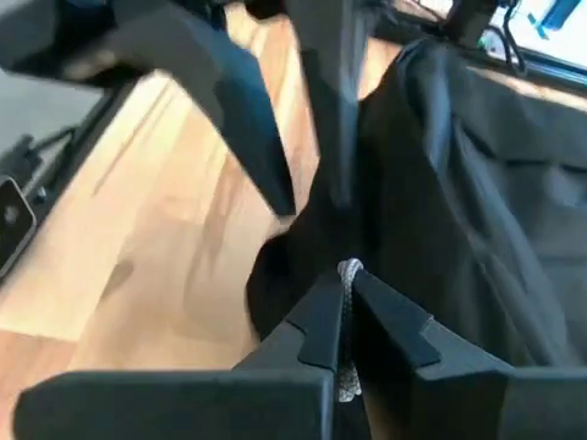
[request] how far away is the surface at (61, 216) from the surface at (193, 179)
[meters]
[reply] 0.092 meters
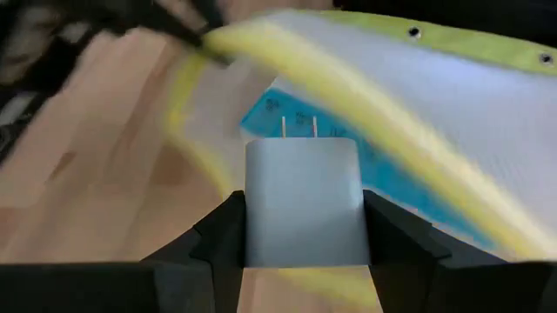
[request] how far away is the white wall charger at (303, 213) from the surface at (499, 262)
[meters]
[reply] 0.046 meters
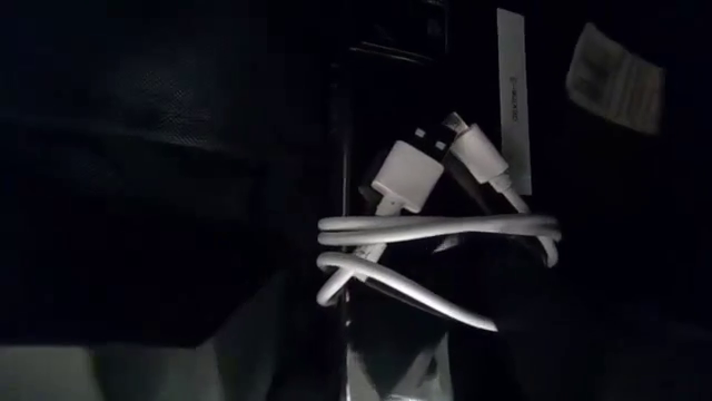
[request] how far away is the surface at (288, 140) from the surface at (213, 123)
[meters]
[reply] 0.019 meters
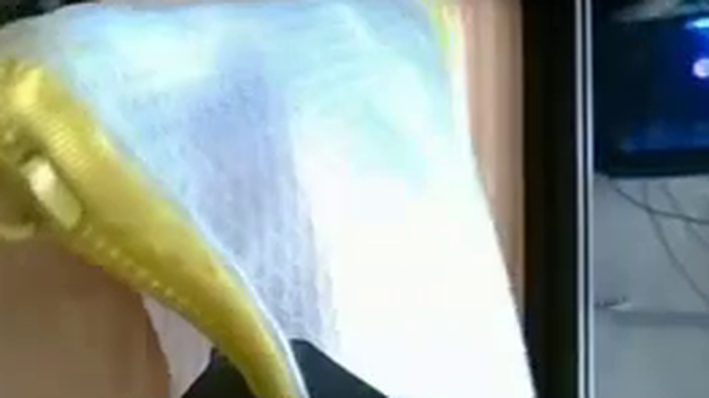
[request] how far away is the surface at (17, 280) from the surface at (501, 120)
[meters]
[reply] 0.238 meters
